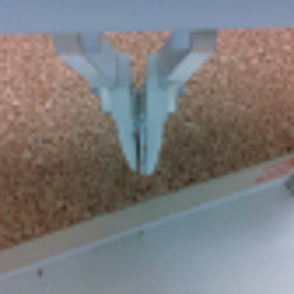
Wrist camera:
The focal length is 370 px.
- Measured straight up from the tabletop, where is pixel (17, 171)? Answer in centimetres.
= 0.0
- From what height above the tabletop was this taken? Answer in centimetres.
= 18.6
